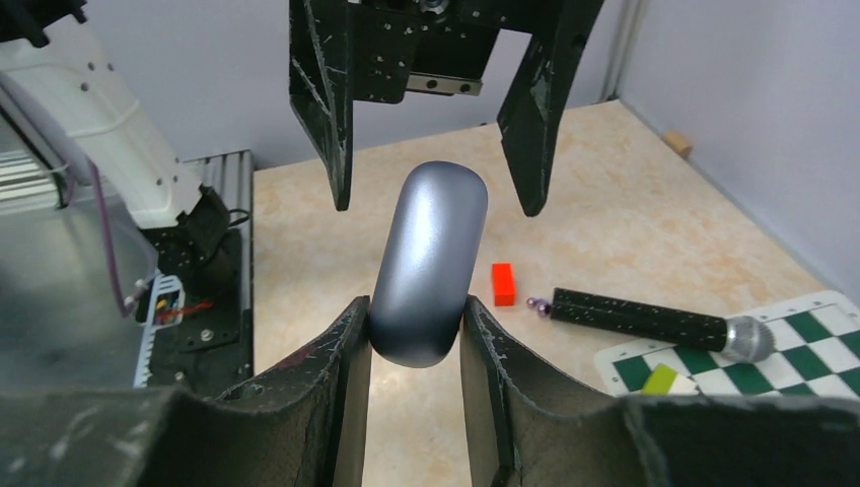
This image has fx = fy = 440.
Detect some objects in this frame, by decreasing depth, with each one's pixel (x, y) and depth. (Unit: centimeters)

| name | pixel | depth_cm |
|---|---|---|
| small wooden block | [674, 140] | 76.0 |
| red block | [503, 283] | 54.3 |
| green checkered board | [817, 335] | 50.2 |
| black microphone | [741, 339] | 45.6 |

